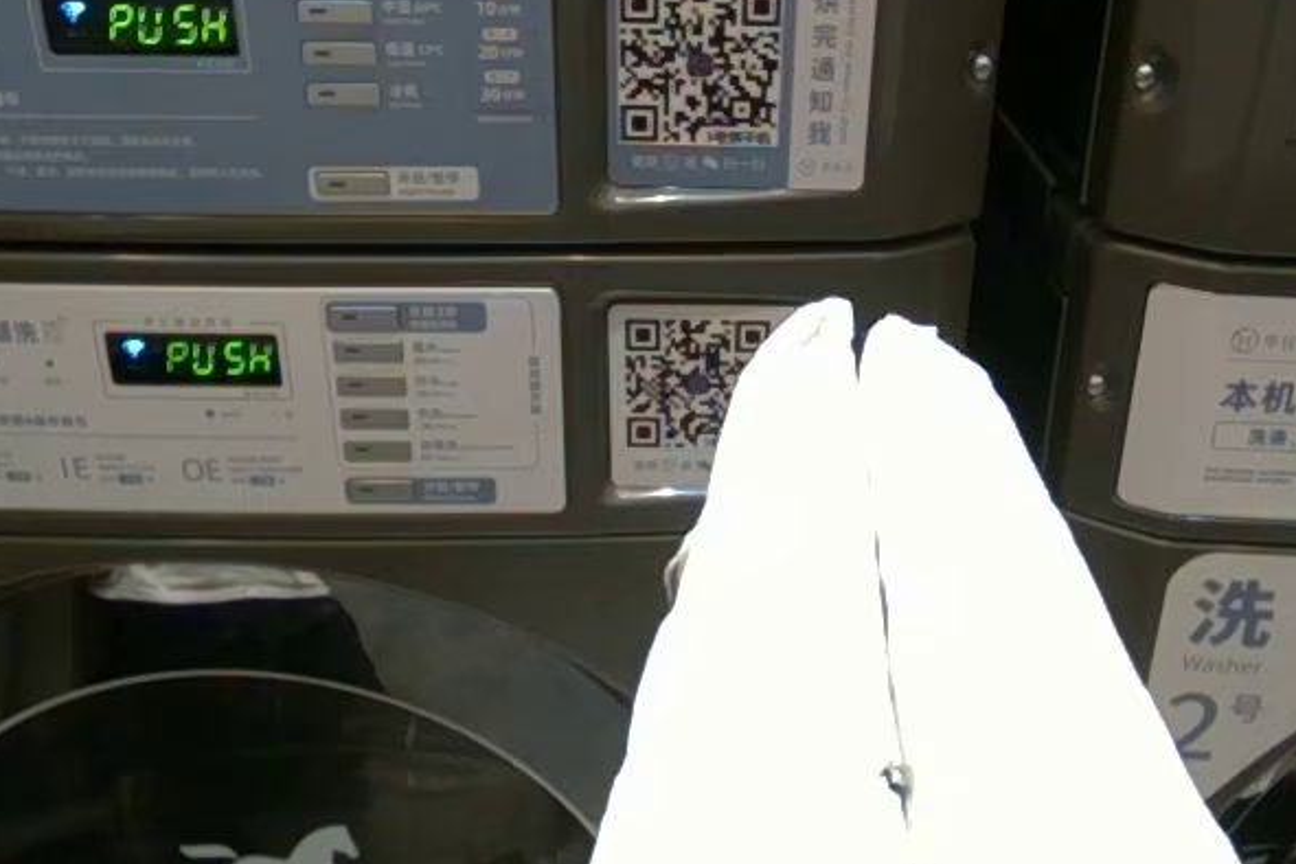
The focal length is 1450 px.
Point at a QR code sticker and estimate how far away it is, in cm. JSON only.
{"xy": [698, 29], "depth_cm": 54.0}
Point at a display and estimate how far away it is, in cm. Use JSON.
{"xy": [134, 23], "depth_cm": 52.5}
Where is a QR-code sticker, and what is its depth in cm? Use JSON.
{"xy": [680, 347], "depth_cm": 60.1}
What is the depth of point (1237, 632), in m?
0.669
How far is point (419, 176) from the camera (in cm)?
55.6
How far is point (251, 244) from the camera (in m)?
0.570
